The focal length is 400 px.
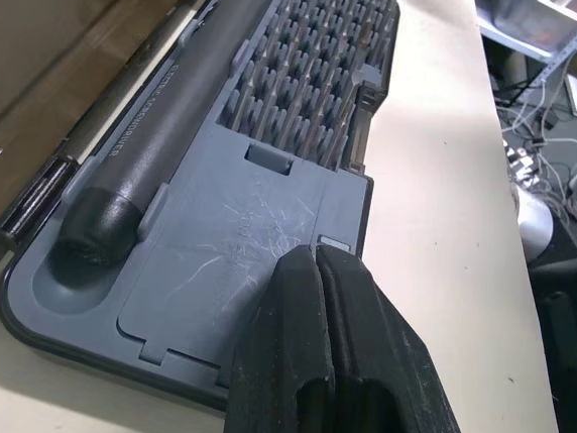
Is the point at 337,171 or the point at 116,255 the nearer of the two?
the point at 116,255

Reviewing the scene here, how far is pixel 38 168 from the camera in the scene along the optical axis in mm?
108

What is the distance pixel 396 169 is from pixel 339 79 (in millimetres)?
42

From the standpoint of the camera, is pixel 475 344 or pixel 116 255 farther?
pixel 475 344

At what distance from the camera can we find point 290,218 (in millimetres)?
113

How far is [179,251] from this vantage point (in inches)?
3.87

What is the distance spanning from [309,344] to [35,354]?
68 millimetres

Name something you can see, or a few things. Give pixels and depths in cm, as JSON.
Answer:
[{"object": "long dark driver handle", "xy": [161, 124], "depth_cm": 11.0}]

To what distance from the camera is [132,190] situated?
94 mm

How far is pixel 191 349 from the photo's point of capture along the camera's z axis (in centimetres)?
8.7

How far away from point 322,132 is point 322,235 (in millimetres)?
42

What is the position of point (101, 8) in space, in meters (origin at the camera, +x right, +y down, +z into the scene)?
(-0.068, -0.076, 0.143)

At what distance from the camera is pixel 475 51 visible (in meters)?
0.243

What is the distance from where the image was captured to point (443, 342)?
0.124 metres

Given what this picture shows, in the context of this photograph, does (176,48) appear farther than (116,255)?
Yes

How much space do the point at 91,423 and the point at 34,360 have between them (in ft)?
0.063

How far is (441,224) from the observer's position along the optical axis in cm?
15.2

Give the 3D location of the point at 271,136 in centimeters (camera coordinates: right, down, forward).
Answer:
(-0.6, -2.6, 13.2)
